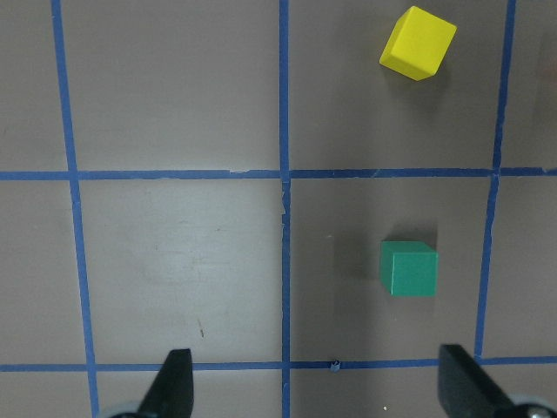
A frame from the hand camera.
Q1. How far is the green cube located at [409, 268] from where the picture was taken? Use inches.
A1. 16.9in.

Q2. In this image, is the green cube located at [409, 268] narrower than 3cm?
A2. nope

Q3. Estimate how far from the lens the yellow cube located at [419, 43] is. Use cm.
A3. Around 38.7cm.

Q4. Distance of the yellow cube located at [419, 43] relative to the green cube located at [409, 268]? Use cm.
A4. The distance is about 22.5cm.

